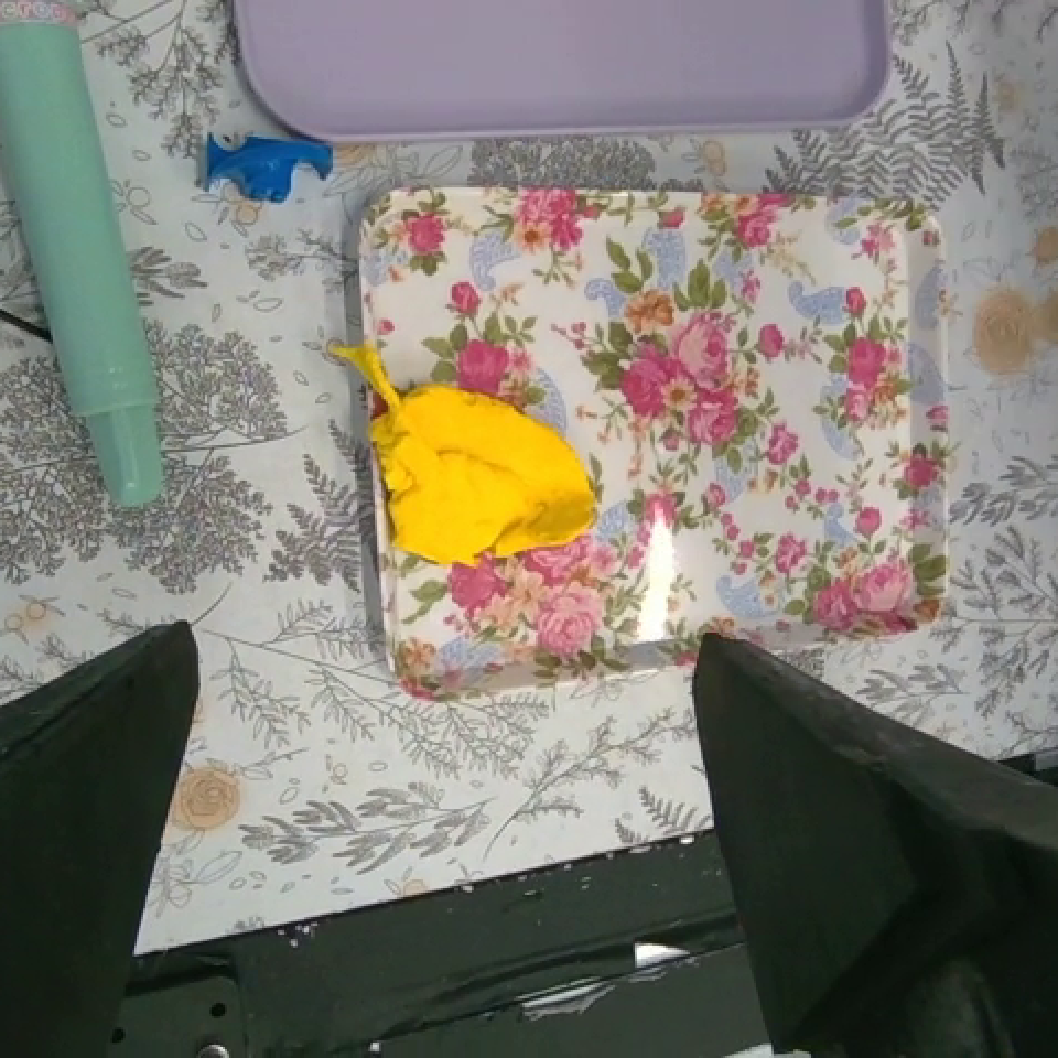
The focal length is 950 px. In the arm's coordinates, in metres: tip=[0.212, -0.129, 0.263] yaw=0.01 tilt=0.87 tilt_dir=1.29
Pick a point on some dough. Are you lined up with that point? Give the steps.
Dough: pixel (483, 474)
Going straight down, the gripper lands at: (252, 554)
Offset right in the picture ~ 0.092 m
Offset up in the picture ~ 0.033 m
Picture right, in the arm's axes = (cos(yaw), sin(yaw)) = (cos(0.01), sin(0.01)) = (1.000, 0.010)
Picture up, in the arm's axes = (-sin(yaw), cos(yaw)) = (-0.010, 1.000)
Move = offset right * picture right + offset up * picture up = 0.092 * (1.000, 0.010) + 0.033 * (-0.010, 1.000) = (0.092, 0.034) m
Target = tip + move = (0.212, -0.129) + (0.092, 0.034) = (0.304, -0.095) m
Distance to move = sqrt(0.092**2 + 0.034**2) = 0.098 m
Lined up (within 0.02 m)? 0.098 >= 0.02, so no
